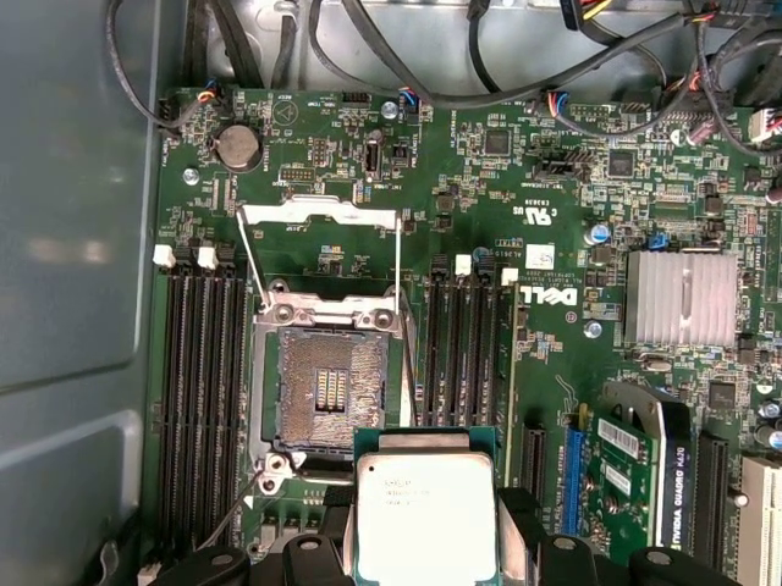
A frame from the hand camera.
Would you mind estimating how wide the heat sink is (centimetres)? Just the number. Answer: 4.6
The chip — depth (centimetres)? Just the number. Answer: 13.2
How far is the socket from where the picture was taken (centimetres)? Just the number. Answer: 22.8
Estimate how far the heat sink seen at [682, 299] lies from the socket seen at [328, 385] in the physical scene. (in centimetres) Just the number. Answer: 16.4
